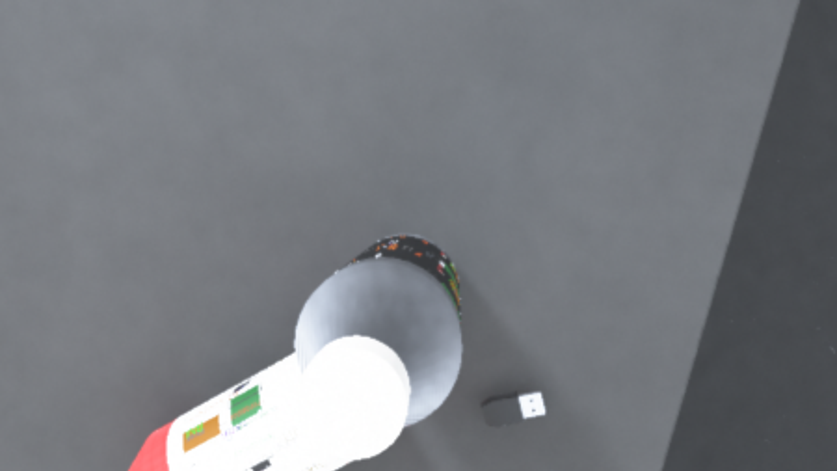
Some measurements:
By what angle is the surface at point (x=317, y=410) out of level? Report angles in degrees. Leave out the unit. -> 0
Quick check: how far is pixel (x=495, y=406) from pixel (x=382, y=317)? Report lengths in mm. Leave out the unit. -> 179
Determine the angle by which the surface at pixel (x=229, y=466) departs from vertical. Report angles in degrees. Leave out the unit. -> 86
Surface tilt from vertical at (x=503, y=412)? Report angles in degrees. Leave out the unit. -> 89
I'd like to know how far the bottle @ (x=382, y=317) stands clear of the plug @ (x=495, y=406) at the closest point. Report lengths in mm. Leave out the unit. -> 47
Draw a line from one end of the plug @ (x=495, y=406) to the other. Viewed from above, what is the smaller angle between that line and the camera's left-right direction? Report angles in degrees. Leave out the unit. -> 14
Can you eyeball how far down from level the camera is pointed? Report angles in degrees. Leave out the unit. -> 84
